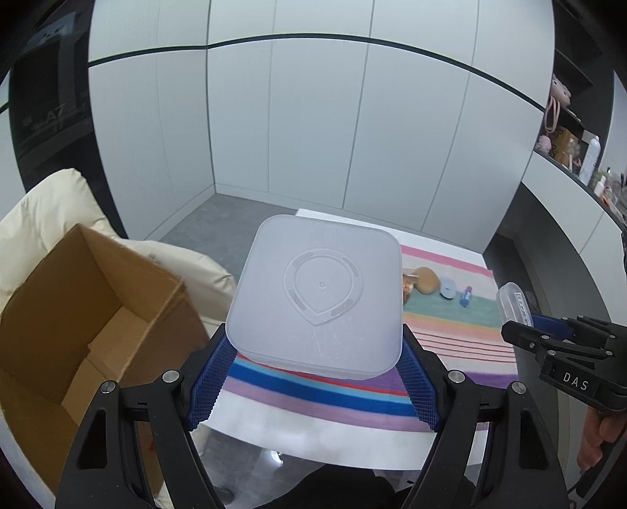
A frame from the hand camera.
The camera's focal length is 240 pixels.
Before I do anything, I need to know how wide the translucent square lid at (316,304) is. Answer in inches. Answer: about 3.1 in
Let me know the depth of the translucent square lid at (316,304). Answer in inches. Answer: about 4.3 in
